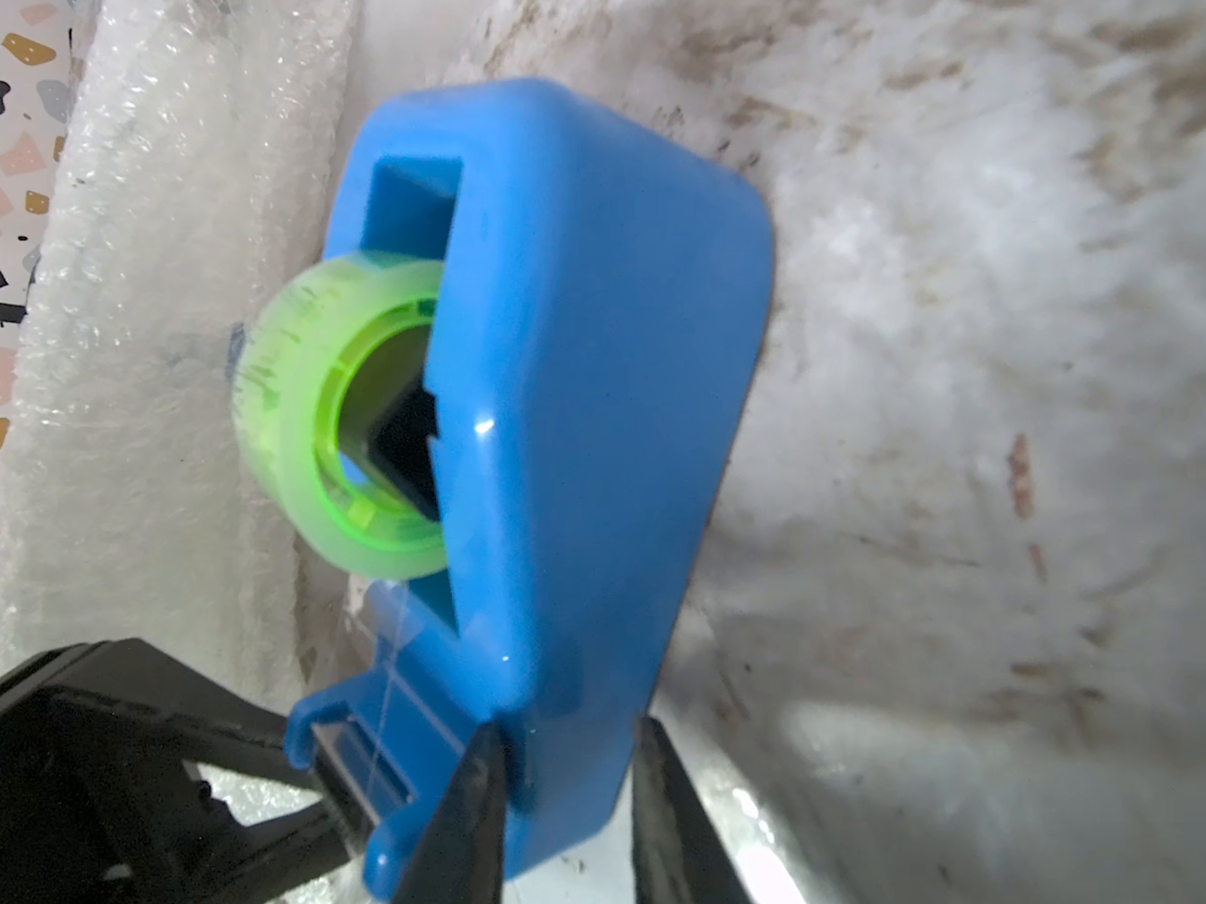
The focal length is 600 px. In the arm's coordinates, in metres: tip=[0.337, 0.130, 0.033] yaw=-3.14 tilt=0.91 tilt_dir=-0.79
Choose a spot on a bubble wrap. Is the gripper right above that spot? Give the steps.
Bubble wrap: pixel (158, 249)
Going straight down, the gripper lands at: (572, 753)
Gap right in the picture ≈ -0.144 m
Gap up in the picture ≈ 0.106 m
Picture right, in the arm's axes = (cos(yaw), sin(yaw)) = (cos(-3.14), sin(-3.14)) = (-1.000, -0.002)
Picture up, in the arm's axes = (-sin(yaw), cos(yaw)) = (0.002, -1.000)
Move = gap right × picture right + gap up × picture up = -0.144 × (-1.000, -0.002) + 0.106 × (0.002, -1.000) = (0.144, -0.106) m
New position = tip + move = (0.337, 0.130) + (0.144, -0.106) = (0.481, 0.024) m
Distance to move = √(0.144² + (-0.106)²) = 0.179 m
Lined up (within 0.02 m)? 0.179 ≥ 0.02, so no
